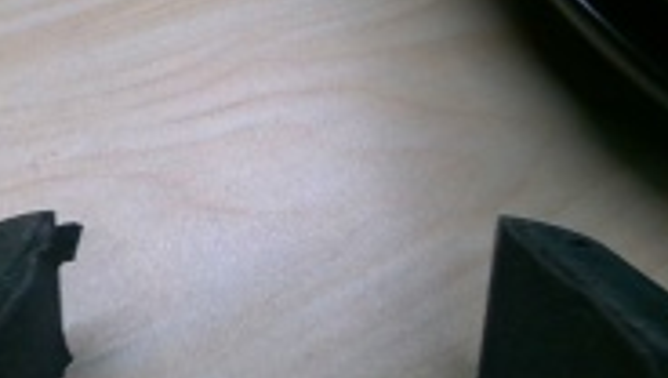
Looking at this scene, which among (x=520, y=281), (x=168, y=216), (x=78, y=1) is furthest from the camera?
(x=78, y=1)

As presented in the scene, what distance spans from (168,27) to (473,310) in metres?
0.071

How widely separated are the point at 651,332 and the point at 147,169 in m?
0.078

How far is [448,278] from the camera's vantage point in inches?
4.73

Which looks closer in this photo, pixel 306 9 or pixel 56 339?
pixel 56 339

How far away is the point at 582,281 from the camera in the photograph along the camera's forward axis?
0.263ft

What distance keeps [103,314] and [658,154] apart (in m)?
0.093

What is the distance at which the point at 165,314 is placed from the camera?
110mm

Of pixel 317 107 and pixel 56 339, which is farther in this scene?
pixel 317 107

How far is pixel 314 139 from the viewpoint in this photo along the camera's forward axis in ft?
0.428

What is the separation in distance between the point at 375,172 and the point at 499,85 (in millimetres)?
29

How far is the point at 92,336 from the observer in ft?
0.348

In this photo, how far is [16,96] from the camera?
12.6 cm

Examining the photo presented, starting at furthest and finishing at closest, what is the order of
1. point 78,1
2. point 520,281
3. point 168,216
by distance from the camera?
point 78,1, point 168,216, point 520,281

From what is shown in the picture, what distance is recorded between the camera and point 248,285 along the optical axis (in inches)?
4.50

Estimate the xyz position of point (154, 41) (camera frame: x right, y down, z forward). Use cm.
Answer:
(-3.2, -2.6, 13.7)

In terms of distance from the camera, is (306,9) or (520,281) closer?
(520,281)

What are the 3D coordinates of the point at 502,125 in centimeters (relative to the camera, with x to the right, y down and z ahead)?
(2.7, -1.0, 13.8)

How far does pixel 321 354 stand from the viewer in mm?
110

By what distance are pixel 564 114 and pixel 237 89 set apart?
0.055m

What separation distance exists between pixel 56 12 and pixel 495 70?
0.078m

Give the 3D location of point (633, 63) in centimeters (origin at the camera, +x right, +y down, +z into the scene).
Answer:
(3.9, -1.6, 11.2)

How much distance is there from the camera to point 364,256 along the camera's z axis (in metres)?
0.120
